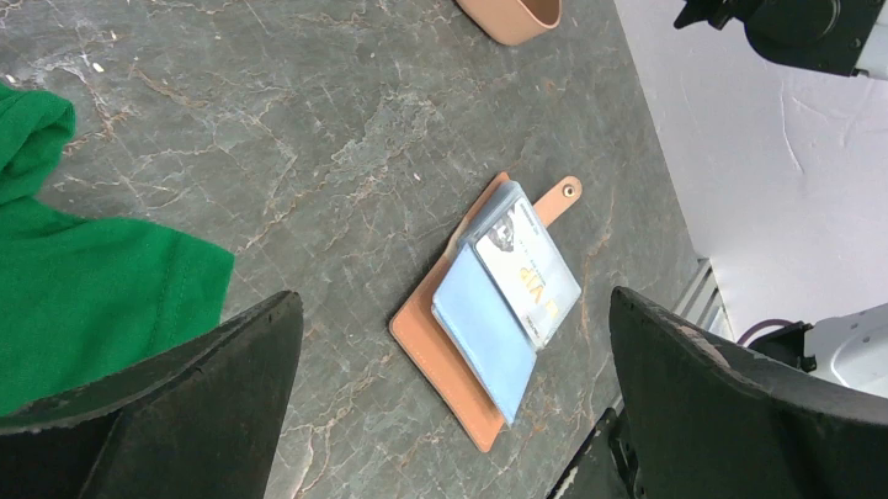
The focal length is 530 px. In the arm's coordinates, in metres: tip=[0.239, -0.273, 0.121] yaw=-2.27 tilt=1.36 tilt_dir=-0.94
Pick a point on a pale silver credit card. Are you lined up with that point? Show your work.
Pale silver credit card: at (515, 249)
Where the gripper would land if lowered straight down: (254, 349)
Gap right in the picture ≈ 0.155 m
Gap up in the picture ≈ 0.078 m
Picture right, in the arm's axes = (cos(yaw), sin(yaw)) = (cos(-2.27), sin(-2.27)) = (-0.644, -0.765)
Picture up, in the arm's axes = (-sin(yaw), cos(yaw)) = (0.765, -0.644)
Move = gap right × picture right + gap up × picture up = 0.155 × (-0.644, -0.765) + 0.078 × (0.765, -0.644) = (-0.040, -0.169) m
New position = tip + move = (0.239, -0.273) + (-0.040, -0.169) = (0.199, -0.442) m
Length of the move = √((-0.040)² + (-0.169)²) = 0.174 m
Lined up (within 0.02 m)? 0.174 ≥ 0.02, so no
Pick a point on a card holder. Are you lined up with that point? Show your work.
Card holder: at (418, 332)
Where the gripper would land if lowered straight down: (254, 349)
Gap right in the picture ≈ 0.087 m
Gap up in the picture ≈ 0.019 m
Picture right, in the arm's axes = (cos(yaw), sin(yaw)) = (cos(-2.27), sin(-2.27)) = (-0.644, -0.765)
Picture up, in the arm's axes = (-sin(yaw), cos(yaw)) = (0.765, -0.644)
Move = gap right × picture right + gap up × picture up = 0.087 × (-0.644, -0.765) + 0.019 × (0.765, -0.644) = (-0.041, -0.079) m
New position = tip + move = (0.239, -0.273) + (-0.041, -0.079) = (0.198, -0.352) m
Length of the move = √((-0.041)² + (-0.079)²) = 0.089 m
Lined up (within 0.02 m)? 0.089 ≥ 0.02, so no
